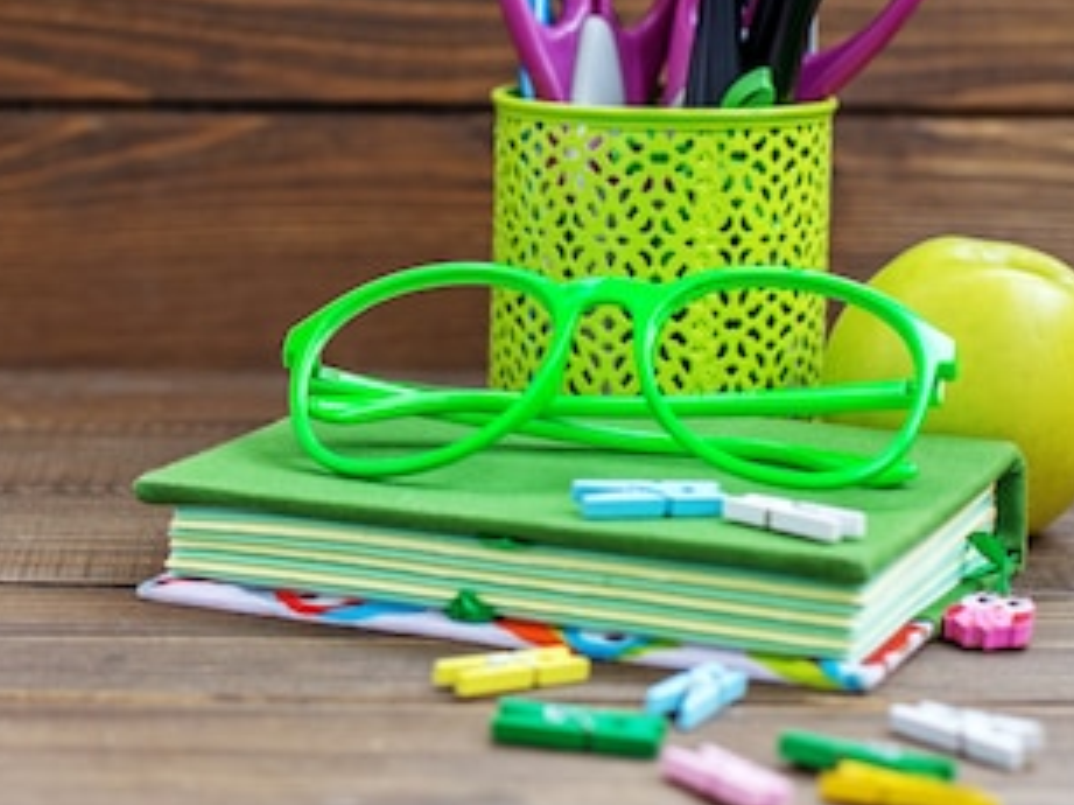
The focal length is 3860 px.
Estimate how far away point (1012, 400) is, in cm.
89.9
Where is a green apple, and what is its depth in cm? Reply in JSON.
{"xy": [1005, 355], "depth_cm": 89.9}
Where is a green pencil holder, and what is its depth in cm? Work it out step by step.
Pixel: (662, 236)
Endpoints: (495, 218), (827, 253)
Apparent size = sqrt((827 - 495)^2 + (253 - 218)^2) = 334 px
Real size ≈ 8.0 cm
Depth = focal length * real size / apparent size = 3860 * 8.0 / 334 = 92.5 cm
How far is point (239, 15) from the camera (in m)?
1.13
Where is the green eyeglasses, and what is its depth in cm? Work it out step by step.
Pixel: (655, 376)
Endpoints: (292, 376), (956, 376)
Apparent size = 956 - 292 = 664 px
Real size ≈ 14.9 cm
Depth = focal length * real size / apparent size = 3860 * 14.9 / 664 = 86.6 cm
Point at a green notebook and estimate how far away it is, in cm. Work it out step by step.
Pixel: (592, 561)
Endpoints: (138, 491), (1019, 554)
Apparent size = sqrt((1019 - 138)^2 + (554 - 491)^2) = 883 px
Real size ≈ 18.8 cm
Depth = focal length * real size / apparent size = 3860 * 18.8 / 883 = 82.2 cm
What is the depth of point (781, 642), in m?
0.79
